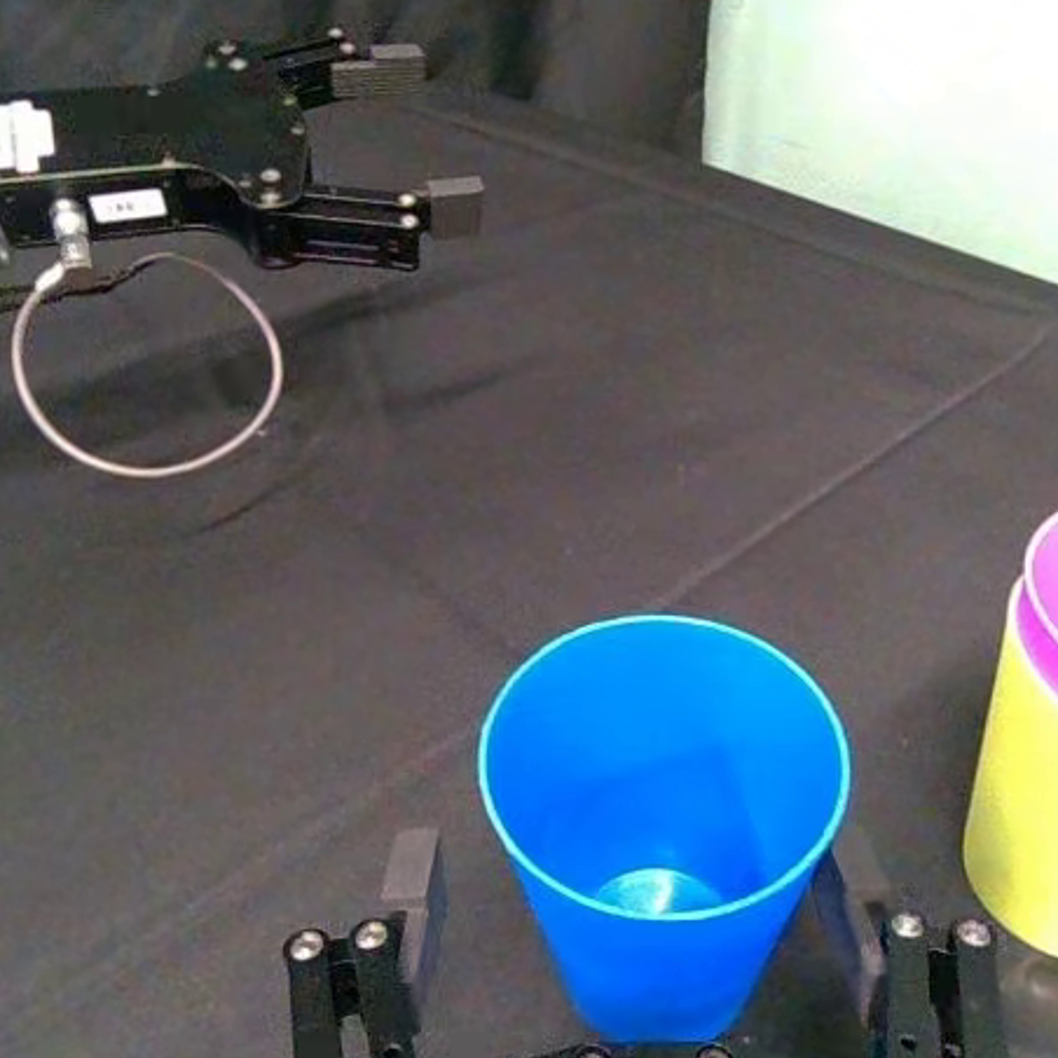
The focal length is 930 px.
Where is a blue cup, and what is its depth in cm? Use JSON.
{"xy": [663, 761], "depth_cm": 20.6}
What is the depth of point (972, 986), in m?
0.142
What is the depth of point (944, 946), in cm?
15.0
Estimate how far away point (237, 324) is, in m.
0.459
